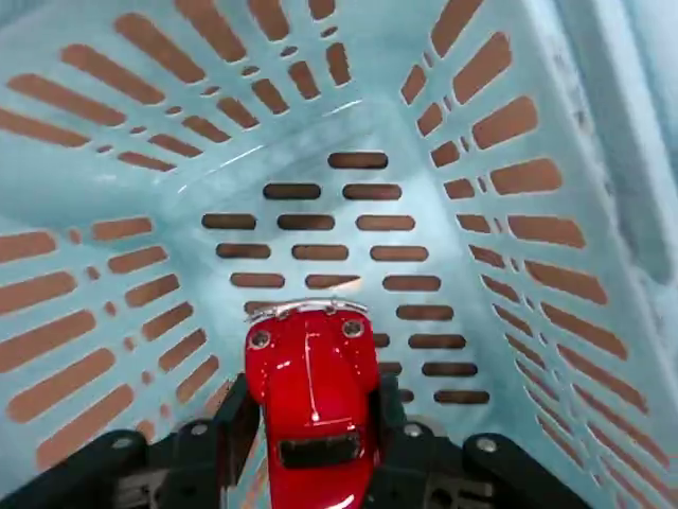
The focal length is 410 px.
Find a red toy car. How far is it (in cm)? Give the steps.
Location: (311, 373)
Edges: (263, 408), (367, 401)
Size in pixels = √((367 - 263)² + (408 - 401)²) = 104 px
Actual size ≈ 3.2 cm
Depth = focal length × actual size / size in pixels = 410 × 3.2 / 104 = 12.6 cm
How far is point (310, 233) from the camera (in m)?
0.268
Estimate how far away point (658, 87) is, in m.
0.081
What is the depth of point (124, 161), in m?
0.205
